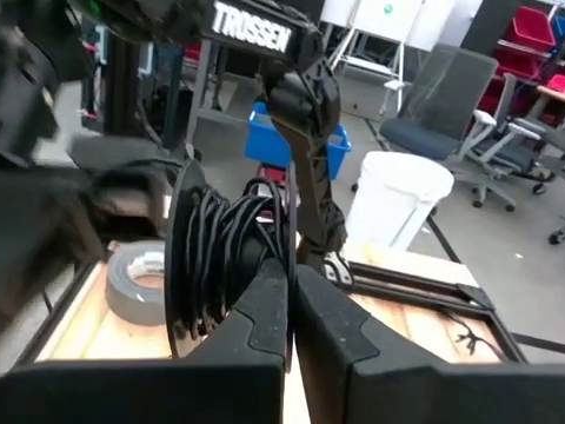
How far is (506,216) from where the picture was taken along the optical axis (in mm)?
3404

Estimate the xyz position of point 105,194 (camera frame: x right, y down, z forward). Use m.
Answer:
(-0.077, -0.007, 0.159)

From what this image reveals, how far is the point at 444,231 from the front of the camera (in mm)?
2856

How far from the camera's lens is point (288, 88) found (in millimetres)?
424

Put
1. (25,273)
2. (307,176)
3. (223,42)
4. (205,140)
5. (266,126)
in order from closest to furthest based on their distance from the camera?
(25,273), (223,42), (307,176), (266,126), (205,140)

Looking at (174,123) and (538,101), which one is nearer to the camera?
(174,123)

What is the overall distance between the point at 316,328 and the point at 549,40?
16.113 feet

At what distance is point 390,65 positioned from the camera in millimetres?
4885

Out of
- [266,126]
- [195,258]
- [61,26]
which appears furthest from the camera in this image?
[266,126]

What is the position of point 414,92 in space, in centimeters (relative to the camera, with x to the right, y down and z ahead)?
(100.1, -91.1, 298.4)

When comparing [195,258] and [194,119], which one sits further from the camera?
[194,119]

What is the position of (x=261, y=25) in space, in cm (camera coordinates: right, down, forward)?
(-1.8, -16.0, 32.6)

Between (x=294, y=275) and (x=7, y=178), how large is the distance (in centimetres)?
11.7

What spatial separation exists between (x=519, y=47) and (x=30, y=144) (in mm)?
4645

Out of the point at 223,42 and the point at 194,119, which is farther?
the point at 194,119

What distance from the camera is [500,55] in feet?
12.93

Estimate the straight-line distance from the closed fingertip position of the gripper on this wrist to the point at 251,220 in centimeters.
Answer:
2.3

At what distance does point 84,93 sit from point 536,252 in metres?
3.37

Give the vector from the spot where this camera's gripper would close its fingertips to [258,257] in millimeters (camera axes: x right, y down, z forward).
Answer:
(-10, -5, 7)

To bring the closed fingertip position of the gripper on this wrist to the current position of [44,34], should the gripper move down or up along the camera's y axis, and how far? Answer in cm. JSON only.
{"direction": "up", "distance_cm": 11.2}

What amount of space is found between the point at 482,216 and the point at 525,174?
1013 mm

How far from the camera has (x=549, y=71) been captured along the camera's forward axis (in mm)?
3809

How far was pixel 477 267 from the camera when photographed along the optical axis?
2529 millimetres

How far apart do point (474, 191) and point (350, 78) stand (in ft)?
7.27

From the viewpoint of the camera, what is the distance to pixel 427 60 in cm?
289.8

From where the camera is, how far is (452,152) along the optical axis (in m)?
2.66

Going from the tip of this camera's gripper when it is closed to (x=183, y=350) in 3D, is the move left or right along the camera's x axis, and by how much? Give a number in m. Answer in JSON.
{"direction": "left", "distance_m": 0.032}
